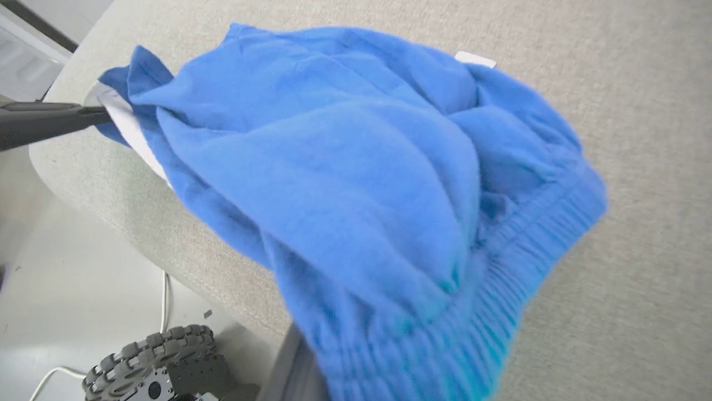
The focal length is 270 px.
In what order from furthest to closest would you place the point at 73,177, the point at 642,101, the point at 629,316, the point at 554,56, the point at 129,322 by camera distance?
1. the point at 129,322
2. the point at 73,177
3. the point at 554,56
4. the point at 642,101
5. the point at 629,316

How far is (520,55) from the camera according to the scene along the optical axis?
0.18m

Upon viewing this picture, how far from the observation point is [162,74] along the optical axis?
201 millimetres

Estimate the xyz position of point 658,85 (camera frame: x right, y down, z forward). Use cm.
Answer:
(18.0, -6.8, 15.1)

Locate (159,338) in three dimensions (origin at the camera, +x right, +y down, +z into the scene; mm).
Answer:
(-316, 224, 431)

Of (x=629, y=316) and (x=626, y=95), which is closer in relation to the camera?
(x=629, y=316)

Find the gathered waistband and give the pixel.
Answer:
[534,244]

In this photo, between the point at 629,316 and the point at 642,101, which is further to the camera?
the point at 642,101

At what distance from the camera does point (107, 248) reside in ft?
2.54

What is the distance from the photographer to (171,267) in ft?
0.78

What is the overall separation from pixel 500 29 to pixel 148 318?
34.26 inches

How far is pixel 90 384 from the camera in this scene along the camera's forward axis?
15.34 inches

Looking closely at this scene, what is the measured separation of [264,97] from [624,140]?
206mm

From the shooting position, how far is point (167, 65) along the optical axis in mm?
275

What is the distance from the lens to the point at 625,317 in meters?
0.13

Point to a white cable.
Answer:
(164, 304)

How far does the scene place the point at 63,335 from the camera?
0.72 meters

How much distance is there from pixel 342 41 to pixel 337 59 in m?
0.01

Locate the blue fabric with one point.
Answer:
[345, 184]

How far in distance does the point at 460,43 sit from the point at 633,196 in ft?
0.46
